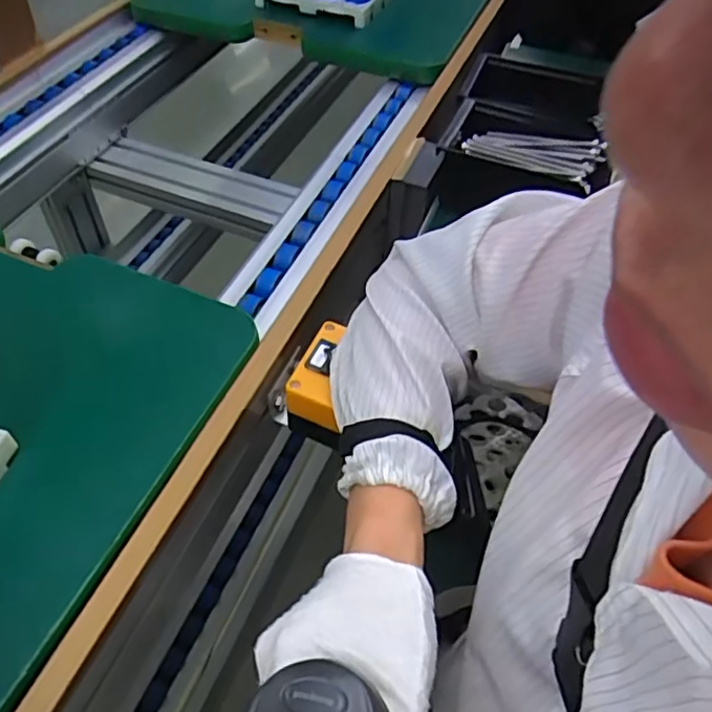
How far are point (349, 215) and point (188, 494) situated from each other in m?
0.34

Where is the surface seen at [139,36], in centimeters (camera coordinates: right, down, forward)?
(-32.8, -48.6, 90.4)

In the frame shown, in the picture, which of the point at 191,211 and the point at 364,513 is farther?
the point at 191,211

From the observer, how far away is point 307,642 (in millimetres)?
304

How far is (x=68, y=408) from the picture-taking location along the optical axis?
54.6 cm

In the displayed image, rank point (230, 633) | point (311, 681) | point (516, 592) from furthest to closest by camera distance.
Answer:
1. point (230, 633)
2. point (516, 592)
3. point (311, 681)

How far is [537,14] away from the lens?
91.9 cm

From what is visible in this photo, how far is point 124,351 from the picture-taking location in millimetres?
561

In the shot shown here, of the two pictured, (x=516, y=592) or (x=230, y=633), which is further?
(x=230, y=633)

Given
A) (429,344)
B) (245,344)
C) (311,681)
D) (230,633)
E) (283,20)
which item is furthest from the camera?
(283,20)

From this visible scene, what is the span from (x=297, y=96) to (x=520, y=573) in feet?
4.36

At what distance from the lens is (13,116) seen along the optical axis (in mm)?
777

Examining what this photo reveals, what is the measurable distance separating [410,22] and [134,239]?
622 millimetres

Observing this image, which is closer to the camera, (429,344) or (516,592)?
(516,592)

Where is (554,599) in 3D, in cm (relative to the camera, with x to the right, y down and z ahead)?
(9.6, 11.8, 32.0)

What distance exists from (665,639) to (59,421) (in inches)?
19.55

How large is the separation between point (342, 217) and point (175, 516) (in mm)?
357

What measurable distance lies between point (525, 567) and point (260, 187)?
2.184 ft

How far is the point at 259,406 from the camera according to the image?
553 millimetres

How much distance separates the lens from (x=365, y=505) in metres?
0.38

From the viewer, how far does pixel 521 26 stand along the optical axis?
0.92 metres

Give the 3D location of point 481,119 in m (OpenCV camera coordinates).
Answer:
(0.139, -0.263, 0.689)

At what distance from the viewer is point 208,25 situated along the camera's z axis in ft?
2.84
